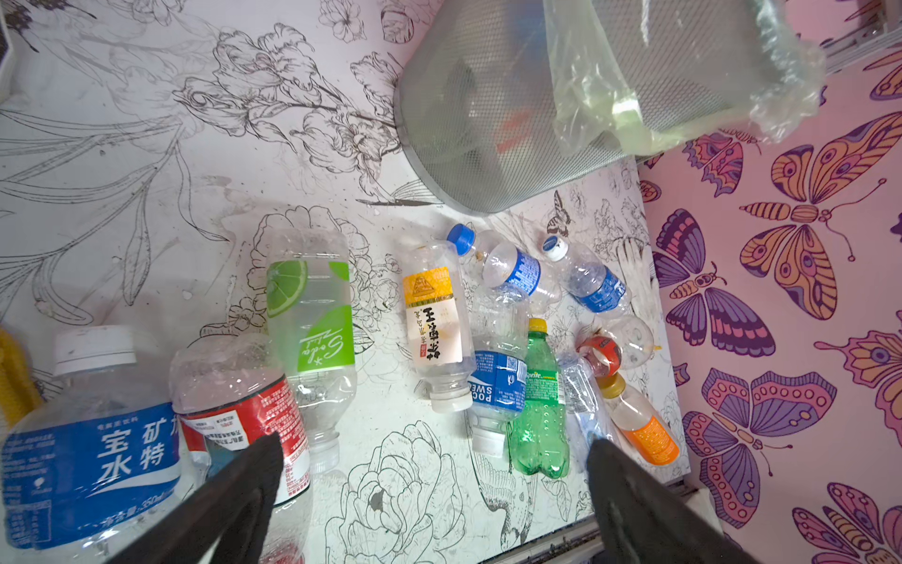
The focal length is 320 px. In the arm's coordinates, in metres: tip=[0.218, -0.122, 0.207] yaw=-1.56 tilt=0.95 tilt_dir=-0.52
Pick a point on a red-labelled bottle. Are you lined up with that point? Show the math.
Red-labelled bottle: at (243, 404)
Spot straight below the gripper: (308, 416)
Gap right in the picture ≈ -0.041 m
Gap up in the picture ≈ 0.008 m
Picture right, in the arm's axes = (cos(yaw), sin(yaw)) = (cos(-1.56), sin(-1.56)) = (0.011, -1.000)
Picture up, in the arm's axes = (-sin(yaw), cos(yaw)) = (1.000, 0.011)
Move = gap right · picture right + gap up · picture up = -0.041 · (0.011, -1.000) + 0.008 · (1.000, 0.011) = (0.008, 0.041) m
Target = tip + move = (0.218, -0.122) + (0.008, 0.041) = (0.226, -0.081) m
Distance to move = √(0.008² + 0.041²) = 0.042 m
Lined up (within 0.02 m)? 0.042 ≥ 0.02, so no
